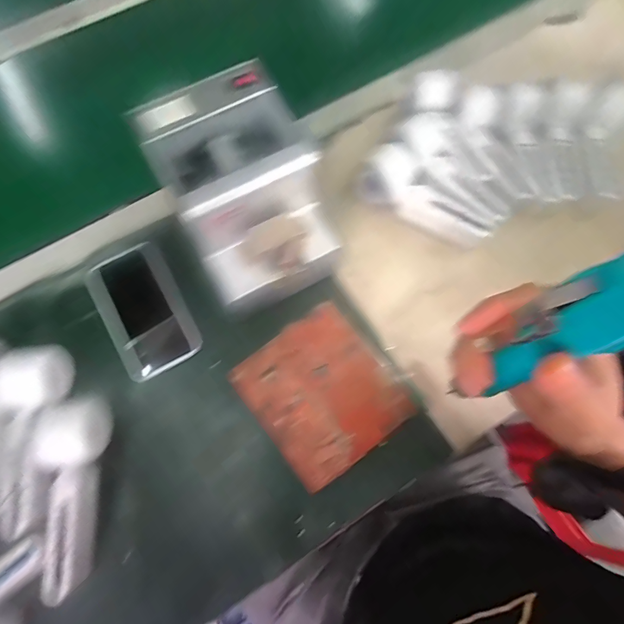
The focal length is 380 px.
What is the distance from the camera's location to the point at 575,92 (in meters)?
0.482

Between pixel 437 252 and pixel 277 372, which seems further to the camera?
pixel 437 252

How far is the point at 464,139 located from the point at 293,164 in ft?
0.835

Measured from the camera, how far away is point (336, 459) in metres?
0.360

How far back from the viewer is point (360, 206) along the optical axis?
1.555ft

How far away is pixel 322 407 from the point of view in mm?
376

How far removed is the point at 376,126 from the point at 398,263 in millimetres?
180

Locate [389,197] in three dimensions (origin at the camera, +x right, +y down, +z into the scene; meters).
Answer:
(0.090, -0.133, 0.459)

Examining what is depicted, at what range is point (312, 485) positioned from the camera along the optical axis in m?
0.354

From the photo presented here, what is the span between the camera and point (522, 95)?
0.473m

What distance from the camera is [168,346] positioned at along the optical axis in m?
0.417

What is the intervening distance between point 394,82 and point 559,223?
0.869ft

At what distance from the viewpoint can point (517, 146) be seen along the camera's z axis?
0.468m

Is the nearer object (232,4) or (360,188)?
(360,188)

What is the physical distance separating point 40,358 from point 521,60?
28.98 inches

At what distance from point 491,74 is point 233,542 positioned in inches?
28.36

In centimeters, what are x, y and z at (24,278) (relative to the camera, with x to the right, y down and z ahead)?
(-35.1, -4.0, 45.6)

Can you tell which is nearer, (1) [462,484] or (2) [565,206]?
(2) [565,206]

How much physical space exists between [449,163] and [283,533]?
450mm

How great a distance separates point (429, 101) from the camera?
0.482 metres

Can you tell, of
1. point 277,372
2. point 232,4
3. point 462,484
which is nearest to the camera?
point 277,372

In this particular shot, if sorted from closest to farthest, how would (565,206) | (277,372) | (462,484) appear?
(277,372) < (565,206) < (462,484)

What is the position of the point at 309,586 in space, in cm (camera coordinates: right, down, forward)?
(-0.4, 35.9, 48.5)
